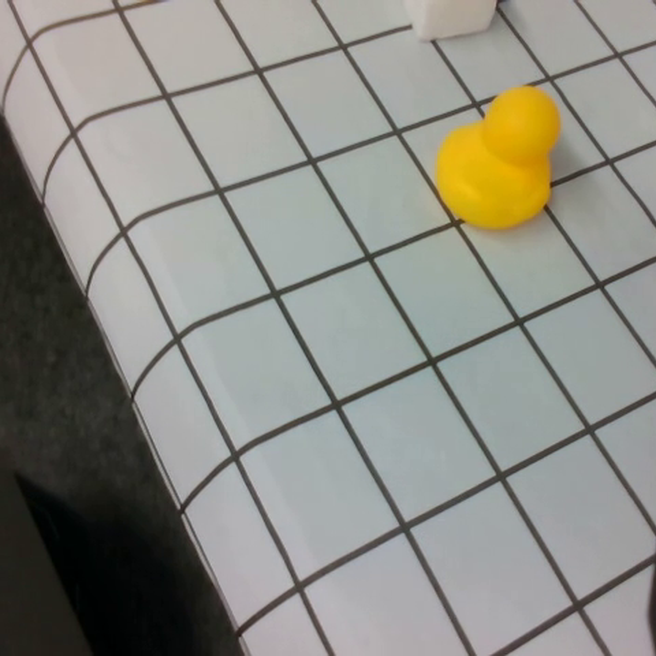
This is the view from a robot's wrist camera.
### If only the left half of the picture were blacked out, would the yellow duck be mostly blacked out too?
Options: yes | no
no

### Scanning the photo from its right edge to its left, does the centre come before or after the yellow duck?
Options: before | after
after

